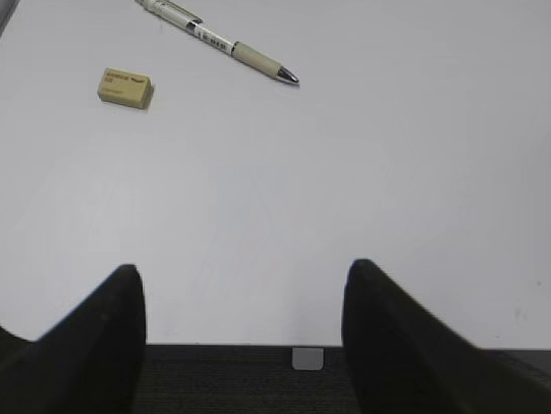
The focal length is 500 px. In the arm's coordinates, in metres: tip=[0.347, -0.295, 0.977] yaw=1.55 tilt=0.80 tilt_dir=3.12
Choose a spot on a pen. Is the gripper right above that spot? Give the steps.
Pen: pixel (159, 5)
Going straight down, the gripper lands at: (242, 357)
Offset right in the image ≈ -0.060 m
Offset up in the image ≈ 0.253 m
Image right, in the arm's axes = (cos(yaw), sin(yaw)) = (cos(1.55), sin(1.55)) = (0.021, 1.000)
Image up, in the arm's axes = (-sin(yaw), cos(yaw)) = (-1.000, 0.021)
Move = offset right × image right + offset up × image up = -0.060 × (0.021, 1.000) + 0.253 × (-1.000, 0.021) = (-0.254, -0.055) m
Goal = tip + move = (0.347, -0.295) + (-0.254, -0.055) = (0.093, -0.350) m
Distance to move = √((-0.254)² + (-0.055)²) = 0.260 m
Lined up (within 0.02 m)? 0.260 ≥ 0.02, so no
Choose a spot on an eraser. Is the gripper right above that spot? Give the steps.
Eraser: pixel (120, 87)
Going straight down, the gripper lands at: (242, 357)
Offset right in the image ≈ -0.083 m
Offset up in the image ≈ 0.179 m
Image right, in the arm's axes = (cos(yaw), sin(yaw)) = (cos(1.55), sin(1.55)) = (0.021, 1.000)
Image up, in the arm's axes = (-sin(yaw), cos(yaw)) = (-1.000, 0.021)
Move = offset right × image right + offset up × image up = -0.083 × (0.021, 1.000) + 0.179 × (-1.000, 0.021) = (-0.181, -0.079) m
Goal = tip + move = (0.347, -0.295) + (-0.181, -0.079) = (0.166, -0.374) m
Distance to move = √((-0.181)² + (-0.079)²) = 0.197 m
Lined up (within 0.02 m)? 0.197 ≥ 0.02, so no
